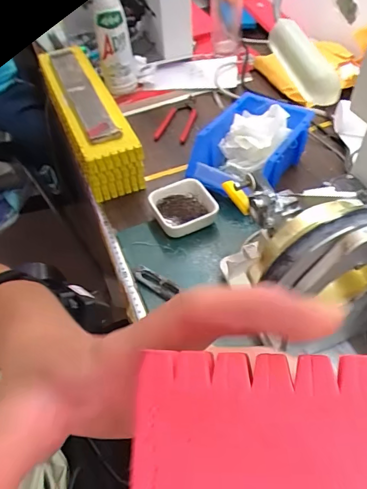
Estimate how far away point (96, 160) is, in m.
0.607
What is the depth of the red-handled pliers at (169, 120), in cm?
72.7
